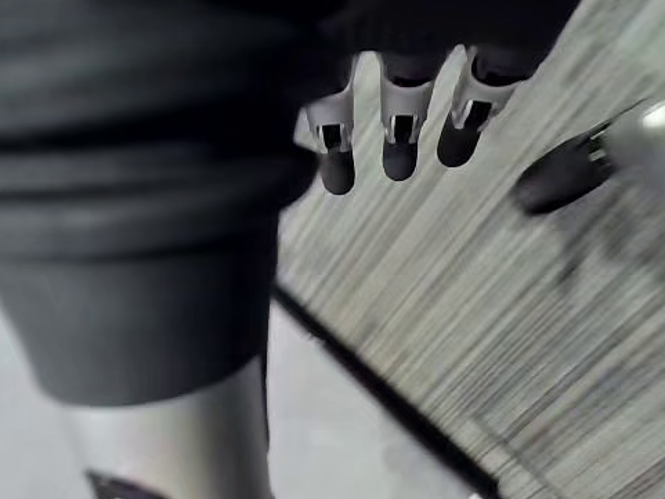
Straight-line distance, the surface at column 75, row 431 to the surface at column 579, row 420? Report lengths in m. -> 0.685 m.
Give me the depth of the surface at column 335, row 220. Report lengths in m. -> 0.749 m.
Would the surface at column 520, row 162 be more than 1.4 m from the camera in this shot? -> No.
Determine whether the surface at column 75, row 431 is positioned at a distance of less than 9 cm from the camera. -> Yes.
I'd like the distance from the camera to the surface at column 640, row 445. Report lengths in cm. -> 54.5 cm.
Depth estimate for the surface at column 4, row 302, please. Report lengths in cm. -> 6.1 cm.
